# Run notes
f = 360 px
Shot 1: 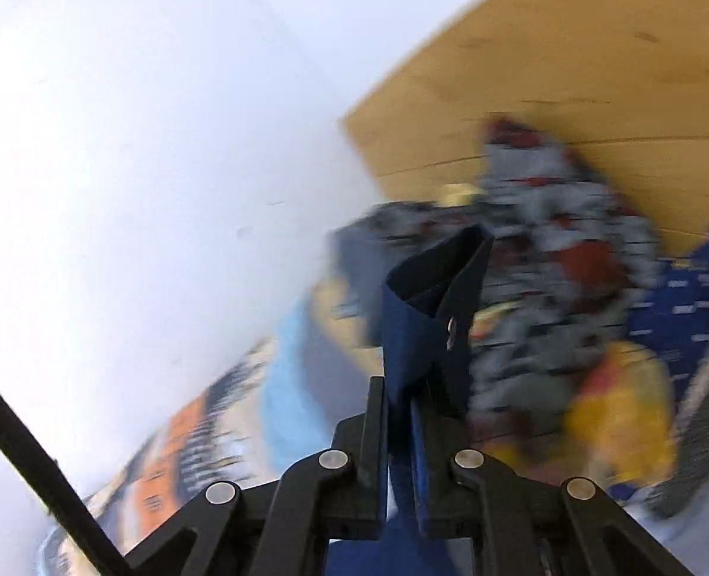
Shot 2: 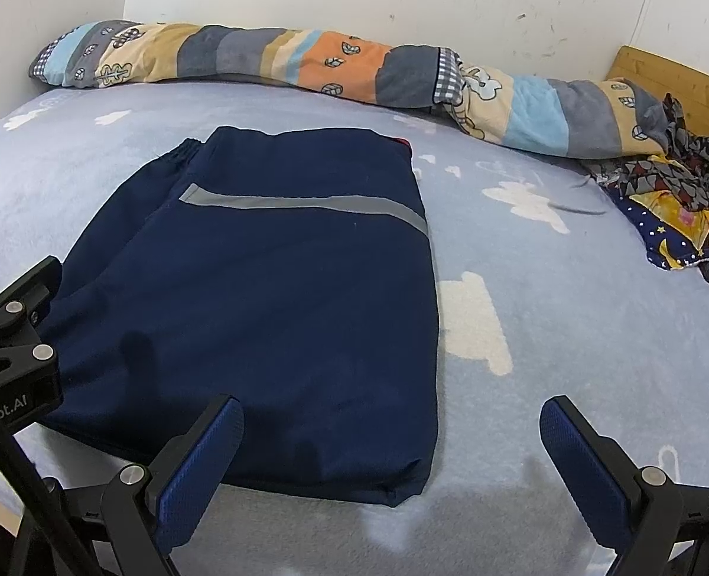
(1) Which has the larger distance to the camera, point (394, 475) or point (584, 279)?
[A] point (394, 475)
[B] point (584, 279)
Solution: B
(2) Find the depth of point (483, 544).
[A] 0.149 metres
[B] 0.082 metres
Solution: A
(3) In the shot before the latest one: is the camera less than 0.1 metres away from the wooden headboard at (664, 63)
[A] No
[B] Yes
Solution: A
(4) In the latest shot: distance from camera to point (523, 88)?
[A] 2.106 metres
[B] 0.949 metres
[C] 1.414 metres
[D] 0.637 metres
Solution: D
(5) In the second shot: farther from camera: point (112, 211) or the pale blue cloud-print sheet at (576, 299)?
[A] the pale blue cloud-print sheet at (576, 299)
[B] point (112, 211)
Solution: A
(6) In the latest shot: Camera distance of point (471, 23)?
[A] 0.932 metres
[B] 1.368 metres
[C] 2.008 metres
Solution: A
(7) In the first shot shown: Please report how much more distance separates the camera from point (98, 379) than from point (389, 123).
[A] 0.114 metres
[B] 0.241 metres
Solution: B
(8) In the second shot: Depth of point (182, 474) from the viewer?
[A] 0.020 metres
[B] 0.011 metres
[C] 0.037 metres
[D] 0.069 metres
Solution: D
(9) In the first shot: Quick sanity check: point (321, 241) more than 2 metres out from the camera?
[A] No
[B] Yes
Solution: A
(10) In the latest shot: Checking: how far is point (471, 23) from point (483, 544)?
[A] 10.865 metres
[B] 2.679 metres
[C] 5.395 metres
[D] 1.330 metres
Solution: D
